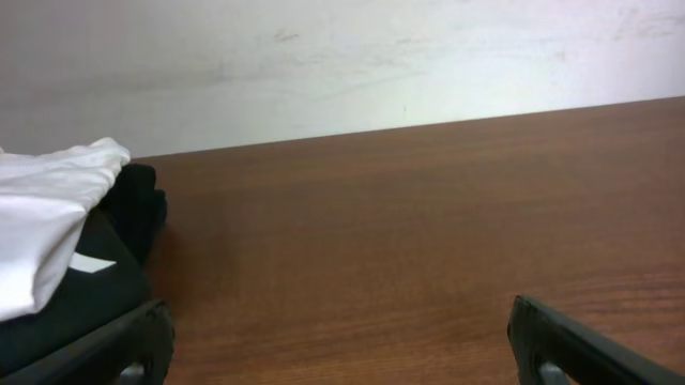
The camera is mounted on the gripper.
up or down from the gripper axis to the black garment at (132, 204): down
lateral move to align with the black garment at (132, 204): left: 21 cm
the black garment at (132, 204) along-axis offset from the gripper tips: 24 cm
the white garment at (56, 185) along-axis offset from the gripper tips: 20 cm
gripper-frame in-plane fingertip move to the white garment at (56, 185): left: 25 cm / down: 5 cm
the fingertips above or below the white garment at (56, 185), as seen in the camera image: below
